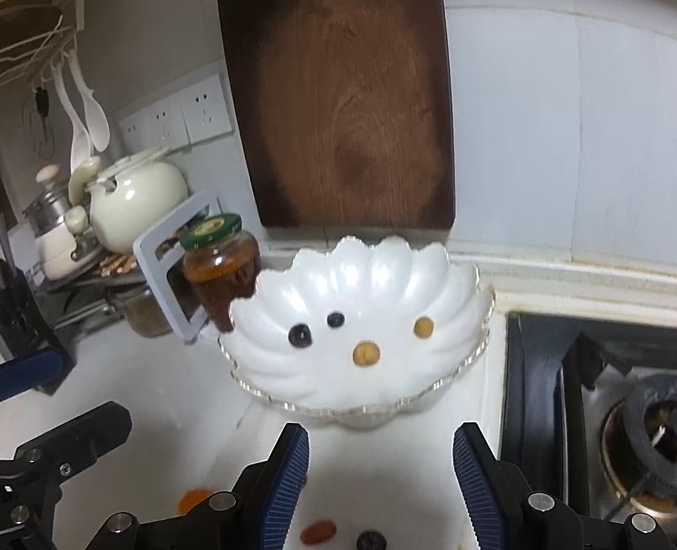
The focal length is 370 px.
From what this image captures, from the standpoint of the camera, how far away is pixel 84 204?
1.535 ft

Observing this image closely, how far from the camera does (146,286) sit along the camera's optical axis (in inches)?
18.50

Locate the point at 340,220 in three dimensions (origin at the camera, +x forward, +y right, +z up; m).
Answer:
(0.470, 0.002, 0.071)

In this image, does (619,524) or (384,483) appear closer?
(619,524)

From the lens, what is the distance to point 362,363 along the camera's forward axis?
367mm

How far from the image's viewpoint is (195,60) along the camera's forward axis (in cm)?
44.0

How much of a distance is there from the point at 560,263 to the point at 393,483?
1.118 feet

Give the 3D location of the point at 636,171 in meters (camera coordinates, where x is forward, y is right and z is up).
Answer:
(0.311, 0.337, 0.139)

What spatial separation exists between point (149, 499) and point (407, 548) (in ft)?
0.836

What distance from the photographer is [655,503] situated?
6.18 inches

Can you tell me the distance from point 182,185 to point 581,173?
0.532 meters

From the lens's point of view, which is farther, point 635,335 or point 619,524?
point 635,335

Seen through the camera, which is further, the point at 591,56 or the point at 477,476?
the point at 591,56

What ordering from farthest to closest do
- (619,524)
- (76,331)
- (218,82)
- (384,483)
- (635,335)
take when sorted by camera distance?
(76,331) → (218,82) → (635,335) → (384,483) → (619,524)

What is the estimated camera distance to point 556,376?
0.310m

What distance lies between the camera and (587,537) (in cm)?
5.1

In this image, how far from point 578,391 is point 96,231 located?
0.616m

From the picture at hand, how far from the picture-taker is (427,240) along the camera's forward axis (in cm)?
47.3

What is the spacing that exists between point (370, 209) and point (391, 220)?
1.13 inches

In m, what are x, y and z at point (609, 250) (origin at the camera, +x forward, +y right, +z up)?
(0.375, 0.340, 0.045)

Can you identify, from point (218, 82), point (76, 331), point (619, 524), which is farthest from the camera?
point (76, 331)

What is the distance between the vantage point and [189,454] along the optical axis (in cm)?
32.6

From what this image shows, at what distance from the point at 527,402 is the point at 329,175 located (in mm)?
339
